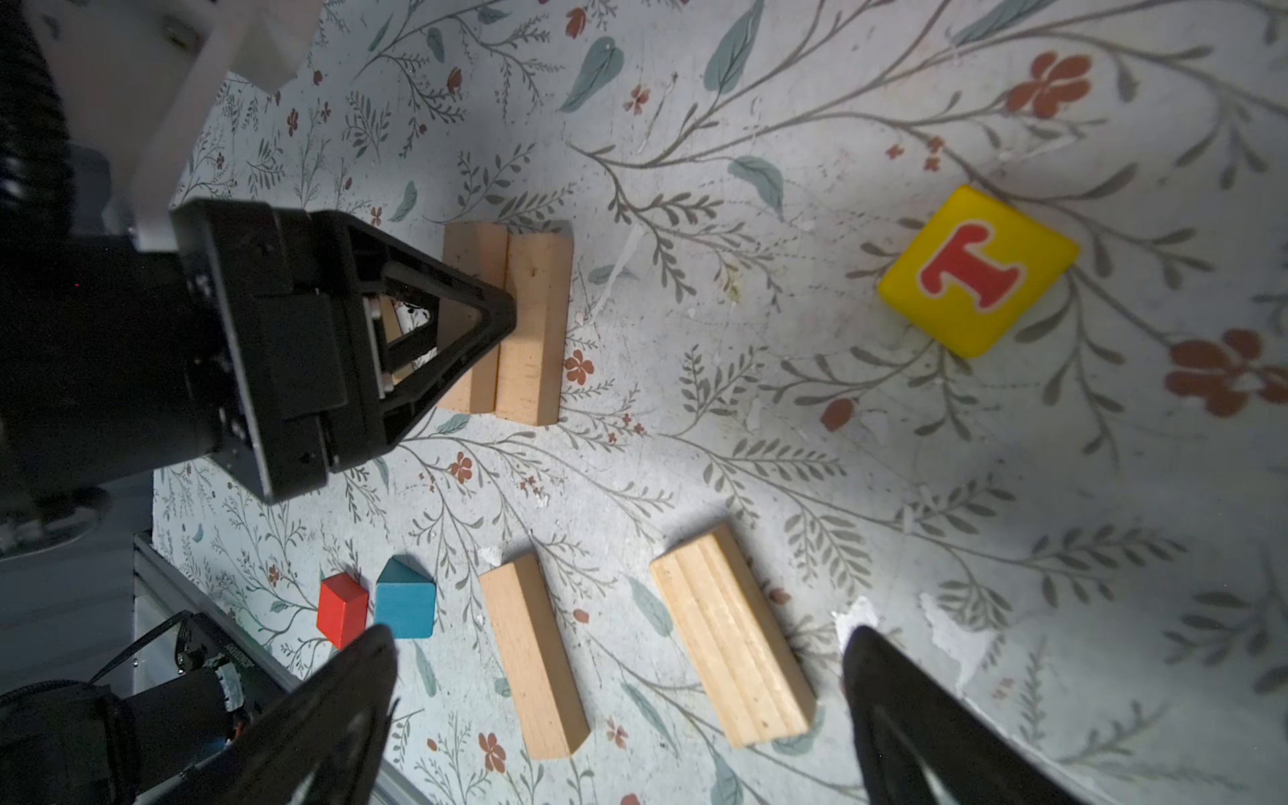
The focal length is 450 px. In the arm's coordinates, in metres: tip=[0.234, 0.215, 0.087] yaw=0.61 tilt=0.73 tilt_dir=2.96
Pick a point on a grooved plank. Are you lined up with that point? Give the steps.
Grooved plank: pixel (732, 641)
Where the gripper would land if lowered straight down: (719, 561)
Offset right in the image ≈ 0.003 m
Offset up in the image ≈ -0.023 m
Image right, in the arm's axes = (cos(yaw), sin(yaw)) = (cos(0.61), sin(0.61)) = (0.820, 0.573)
Image up, in the arm's axes = (-sin(yaw), cos(yaw)) = (-0.573, 0.820)
Move = offset right × image right + offset up × image up = 0.003 × (0.820, 0.573) + (-0.023) × (-0.573, 0.820) = (0.016, -0.017) m
Target = tip + move = (0.234, 0.215) + (0.016, -0.017) = (0.250, 0.198) m
Distance to move = √(0.016² + (-0.017)²) = 0.023 m
Lined up (within 0.02 m)? 0.023 ≥ 0.02, so no
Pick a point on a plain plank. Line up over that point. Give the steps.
Plain plank: pixel (534, 655)
Where the gripper would land if lowered straight down: (719, 561)
Offset right in the image ≈ -0.082 m
Offset up in the image ≈ -0.050 m
Image right, in the arm's axes = (cos(yaw), sin(yaw)) = (cos(0.61), sin(0.61)) = (0.820, 0.573)
Image up, in the arm's axes = (-sin(yaw), cos(yaw)) = (-0.573, 0.820)
Move = offset right × image right + offset up × image up = -0.082 × (0.820, 0.573) + (-0.050) × (-0.573, 0.820) = (-0.039, -0.088) m
Target = tip + move = (0.234, 0.215) + (-0.039, -0.088) = (0.195, 0.127) m
Distance to move = √((-0.039)² + (-0.088)²) = 0.096 m
Lined up already (within 0.02 m)? 0.096 ≥ 0.02, so no
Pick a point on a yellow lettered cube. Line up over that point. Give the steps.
Yellow lettered cube: pixel (977, 272)
Where the gripper would land if lowered straight down: (719, 561)
Offset right in the image ≈ 0.068 m
Offset up in the image ≈ 0.078 m
Image right, in the arm's axes = (cos(yaw), sin(yaw)) = (cos(0.61), sin(0.61)) = (0.820, 0.573)
Image up, in the arm's axes = (-sin(yaw), cos(yaw)) = (-0.573, 0.820)
Move = offset right × image right + offset up × image up = 0.068 × (0.820, 0.573) + 0.078 × (-0.573, 0.820) = (0.011, 0.103) m
Target = tip + move = (0.234, 0.215) + (0.011, 0.103) = (0.245, 0.318) m
Distance to move = √(0.011² + 0.103²) = 0.104 m
Lined up already (within 0.02 m)? 0.104 ≥ 0.02, so no
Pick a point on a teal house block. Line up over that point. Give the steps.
Teal house block: pixel (406, 602)
Where the gripper would land if lowered straight down: (719, 561)
Offset right in the image ≈ -0.176 m
Offset up in the image ≈ -0.051 m
Image right, in the arm's axes = (cos(yaw), sin(yaw)) = (cos(0.61), sin(0.61)) = (0.820, 0.573)
Image up, in the arm's axes = (-sin(yaw), cos(yaw)) = (-0.573, 0.820)
Move = offset right × image right + offset up × image up = -0.176 × (0.820, 0.573) + (-0.051) × (-0.573, 0.820) = (-0.115, -0.143) m
Target = tip + move = (0.234, 0.215) + (-0.115, -0.143) = (0.119, 0.072) m
Distance to move = √((-0.115)² + (-0.143)²) = 0.184 m
Lined up already (within 0.02 m)? 0.184 ≥ 0.02, so no
